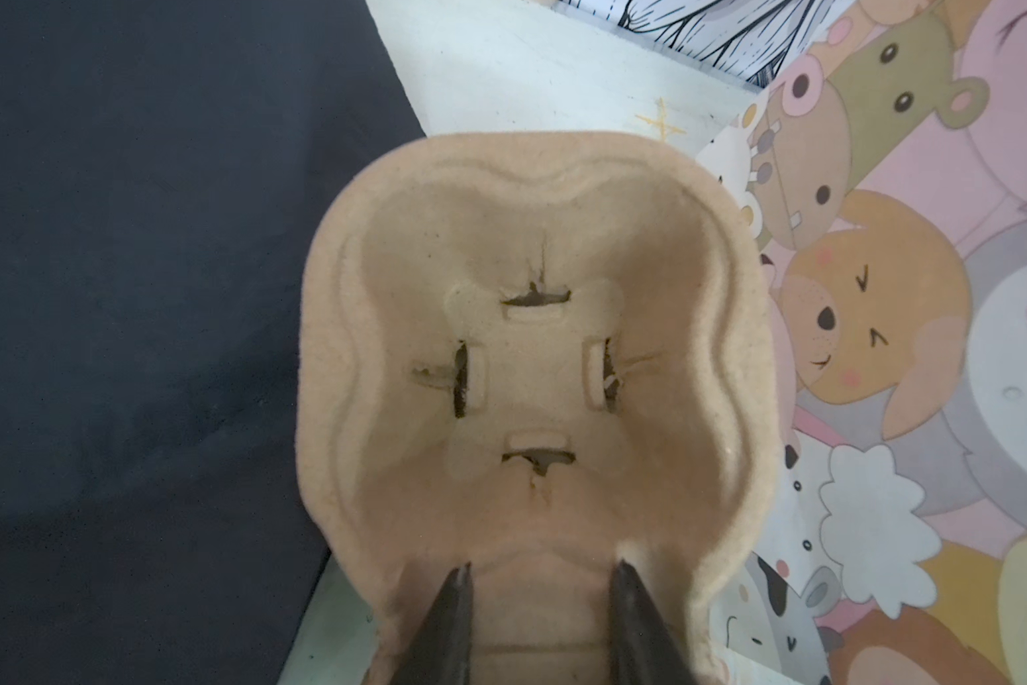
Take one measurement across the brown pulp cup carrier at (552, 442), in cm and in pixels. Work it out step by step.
True size ≈ 10.3 cm
Edge pixels: (296, 442), (778, 442)
Size in the image = 778 - 296 = 482 px
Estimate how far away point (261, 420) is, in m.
0.121
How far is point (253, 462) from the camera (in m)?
0.114
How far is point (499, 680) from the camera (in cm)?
8.9
